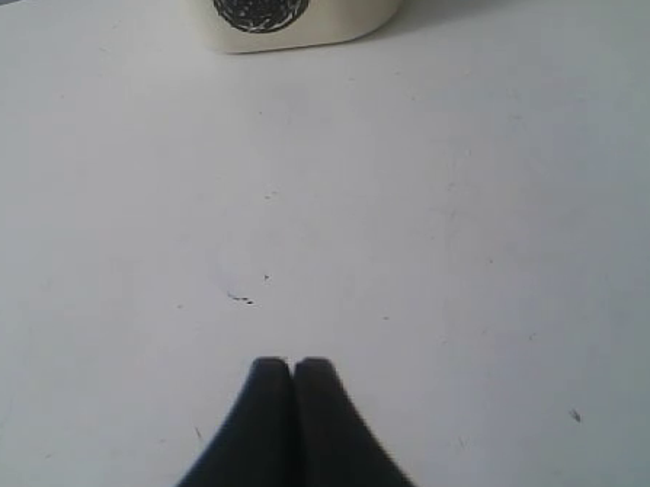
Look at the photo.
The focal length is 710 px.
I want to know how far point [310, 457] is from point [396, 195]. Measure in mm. 278 mm
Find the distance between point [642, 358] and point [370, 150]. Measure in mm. 177 mm
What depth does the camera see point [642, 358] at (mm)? 267 mm
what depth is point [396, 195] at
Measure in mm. 359 mm
